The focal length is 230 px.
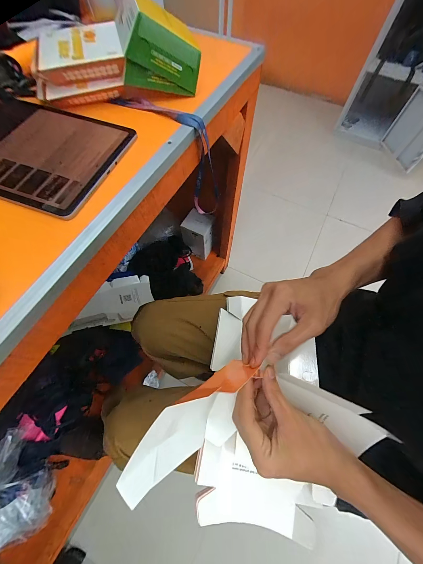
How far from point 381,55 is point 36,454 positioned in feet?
7.351

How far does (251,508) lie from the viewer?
1.017 ft

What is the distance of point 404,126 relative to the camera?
1318 millimetres

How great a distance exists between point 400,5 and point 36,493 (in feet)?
7.431

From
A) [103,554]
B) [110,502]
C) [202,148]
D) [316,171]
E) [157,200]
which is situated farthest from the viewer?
[316,171]

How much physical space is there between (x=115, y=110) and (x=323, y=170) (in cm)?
162.9

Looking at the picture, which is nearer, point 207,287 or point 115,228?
point 115,228

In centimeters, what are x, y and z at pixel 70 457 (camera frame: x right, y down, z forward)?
(-44.7, 55.4, 71.9)

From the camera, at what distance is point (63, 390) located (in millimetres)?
696

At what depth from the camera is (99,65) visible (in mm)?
312

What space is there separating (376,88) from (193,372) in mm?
1819

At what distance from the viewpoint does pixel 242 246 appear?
145.1 cm

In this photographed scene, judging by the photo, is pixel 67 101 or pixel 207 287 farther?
pixel 207 287

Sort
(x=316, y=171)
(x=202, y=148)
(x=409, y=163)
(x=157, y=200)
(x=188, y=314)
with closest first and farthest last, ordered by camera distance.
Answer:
(x=157, y=200) → (x=202, y=148) → (x=188, y=314) → (x=409, y=163) → (x=316, y=171)

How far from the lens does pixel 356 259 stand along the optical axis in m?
0.319

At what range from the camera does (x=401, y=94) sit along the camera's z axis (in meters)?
1.262

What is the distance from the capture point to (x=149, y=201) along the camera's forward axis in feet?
1.022

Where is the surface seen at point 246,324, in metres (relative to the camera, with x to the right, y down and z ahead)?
(0.044, 0.054, 0.287)

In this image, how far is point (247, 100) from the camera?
0.455 metres

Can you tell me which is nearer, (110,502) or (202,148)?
(202,148)

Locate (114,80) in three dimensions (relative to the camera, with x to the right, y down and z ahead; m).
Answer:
(-0.144, -0.301, 0.339)

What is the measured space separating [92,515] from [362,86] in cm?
240.3

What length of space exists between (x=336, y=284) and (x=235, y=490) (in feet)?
1.023
